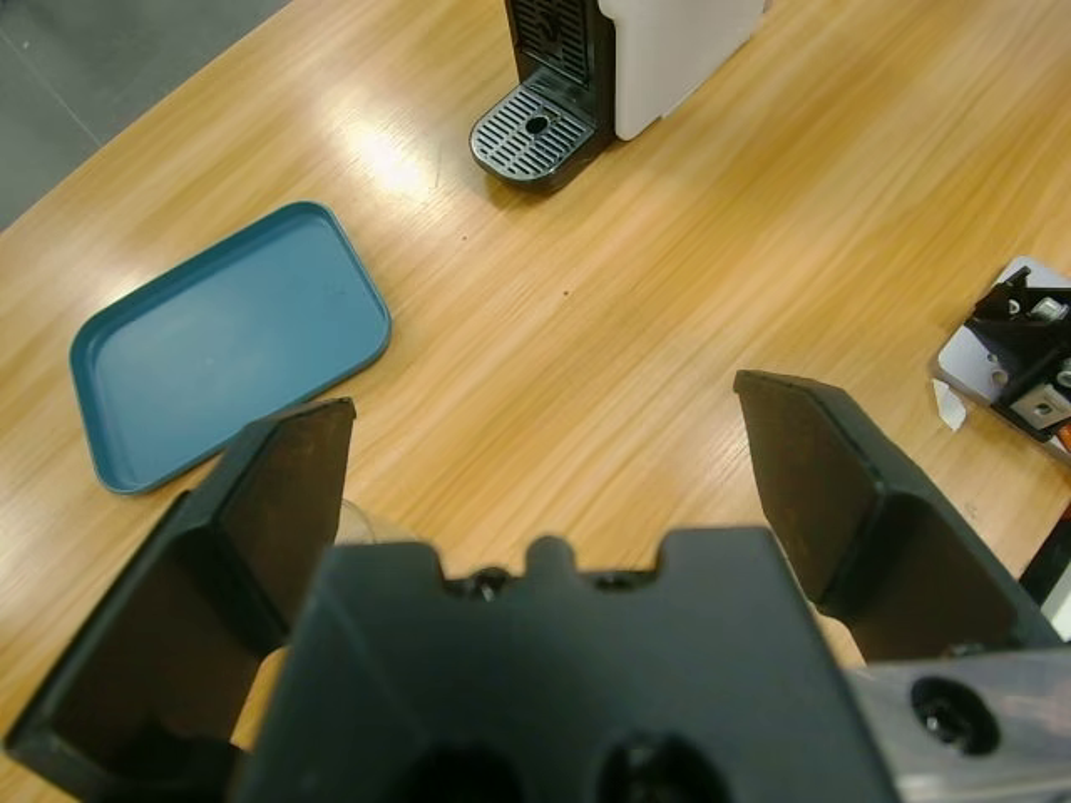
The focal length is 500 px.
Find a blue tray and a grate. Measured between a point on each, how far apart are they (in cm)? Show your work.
Blue tray: pixel (273, 313), depth ≈ 39.3 cm
Grate: pixel (526, 134), depth ≈ 38.2 cm
Gap in the image plane ≈ 24.2 cm
Depth gap = 39.3 − 38.2 = 1.1 cm
Total distance = √(gap in the image plane² + depth gap²) = √(24.2² + 1.1²) = 24.2 cm
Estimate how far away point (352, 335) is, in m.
0.378
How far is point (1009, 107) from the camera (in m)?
0.373
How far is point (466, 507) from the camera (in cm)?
32.8
